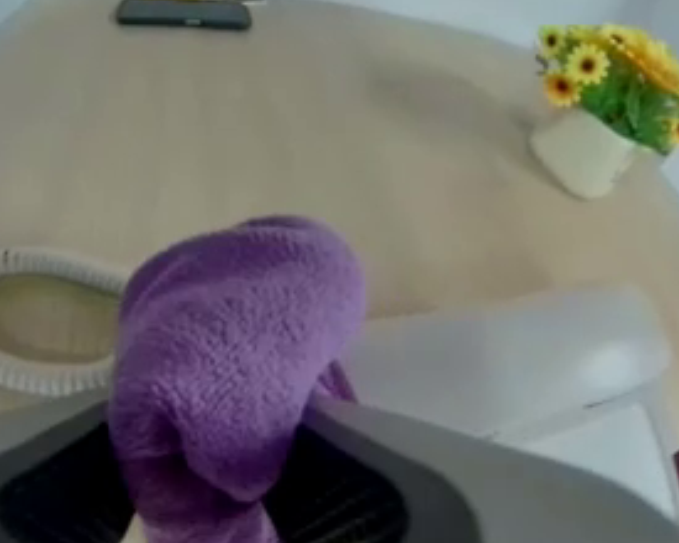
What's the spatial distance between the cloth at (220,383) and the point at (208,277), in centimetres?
2.8 centimetres
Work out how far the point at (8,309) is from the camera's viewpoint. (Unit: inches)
5.4 inches
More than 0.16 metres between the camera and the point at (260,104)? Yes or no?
yes
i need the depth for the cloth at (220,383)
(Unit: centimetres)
7.9 centimetres
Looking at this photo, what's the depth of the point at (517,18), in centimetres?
67.6 centimetres
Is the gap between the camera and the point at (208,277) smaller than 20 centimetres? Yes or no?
yes
